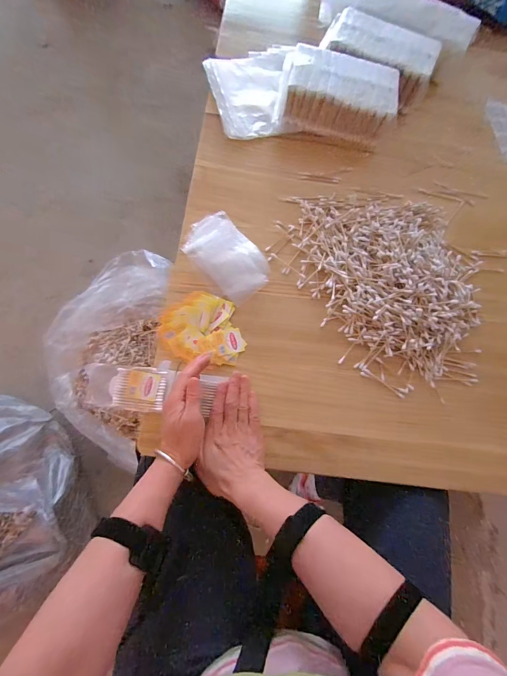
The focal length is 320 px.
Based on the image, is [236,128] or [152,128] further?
[152,128]

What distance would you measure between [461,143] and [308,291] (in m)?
0.431

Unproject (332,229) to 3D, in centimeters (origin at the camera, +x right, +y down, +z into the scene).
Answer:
(13.0, -17.8, 53.2)

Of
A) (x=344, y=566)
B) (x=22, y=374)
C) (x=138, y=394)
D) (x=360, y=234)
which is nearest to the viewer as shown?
(x=344, y=566)

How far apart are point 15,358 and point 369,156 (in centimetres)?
112.8

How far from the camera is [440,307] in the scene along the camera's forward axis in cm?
47.6

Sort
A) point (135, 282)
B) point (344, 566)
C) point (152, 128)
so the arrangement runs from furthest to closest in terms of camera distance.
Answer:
point (152, 128) → point (135, 282) → point (344, 566)

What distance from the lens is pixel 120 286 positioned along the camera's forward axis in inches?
32.52

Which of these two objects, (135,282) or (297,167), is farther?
(135,282)

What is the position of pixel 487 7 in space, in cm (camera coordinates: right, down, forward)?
(48.8, -69.1, 67.4)

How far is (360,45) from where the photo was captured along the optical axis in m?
0.579

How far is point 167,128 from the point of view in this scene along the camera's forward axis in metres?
1.181

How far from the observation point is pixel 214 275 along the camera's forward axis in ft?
1.634

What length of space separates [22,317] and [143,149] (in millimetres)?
718

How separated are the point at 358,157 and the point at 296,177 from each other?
0.118m

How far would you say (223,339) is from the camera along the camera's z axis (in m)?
0.482

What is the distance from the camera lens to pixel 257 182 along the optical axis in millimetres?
566

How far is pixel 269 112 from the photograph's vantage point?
59.7 cm

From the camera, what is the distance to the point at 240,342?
1.588 feet

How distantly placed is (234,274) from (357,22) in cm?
53.3

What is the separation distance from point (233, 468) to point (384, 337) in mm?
287

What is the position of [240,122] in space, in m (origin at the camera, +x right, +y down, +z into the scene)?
(-0.023, -0.388, 0.581)

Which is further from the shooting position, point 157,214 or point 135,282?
point 157,214
